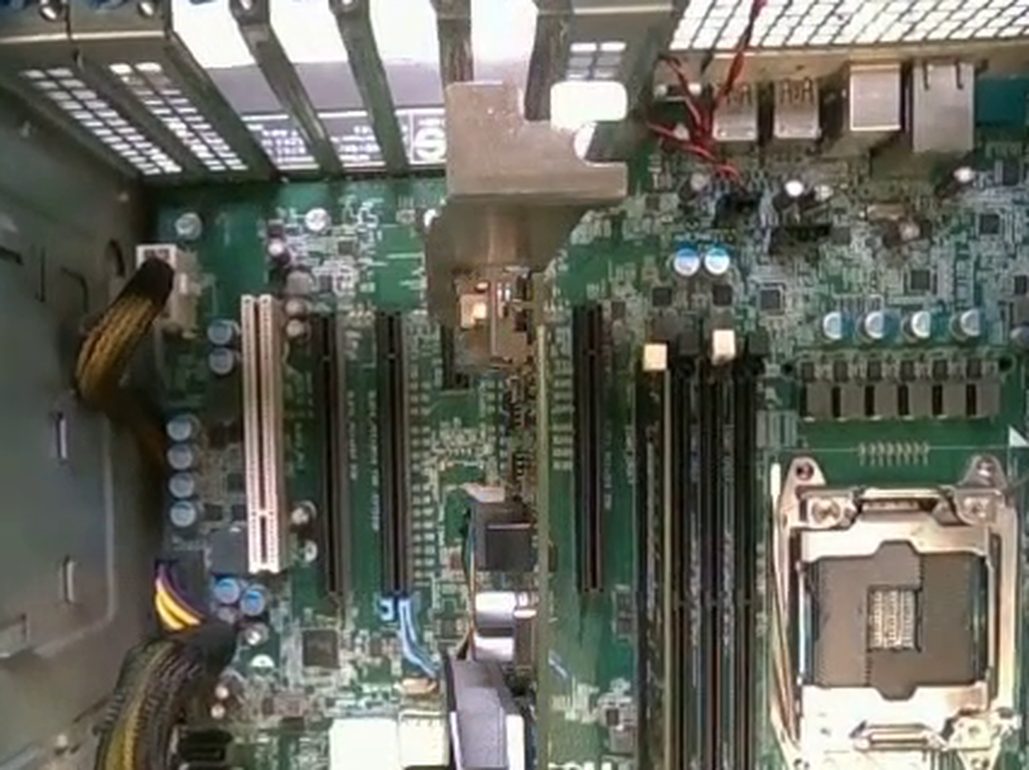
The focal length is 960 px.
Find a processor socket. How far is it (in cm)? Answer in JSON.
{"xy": [894, 578], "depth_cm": 29.7}
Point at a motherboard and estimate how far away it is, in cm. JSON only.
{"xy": [824, 440], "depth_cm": 29.7}
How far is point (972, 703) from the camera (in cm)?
29.8
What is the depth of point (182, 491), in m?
0.299
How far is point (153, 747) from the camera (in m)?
0.232
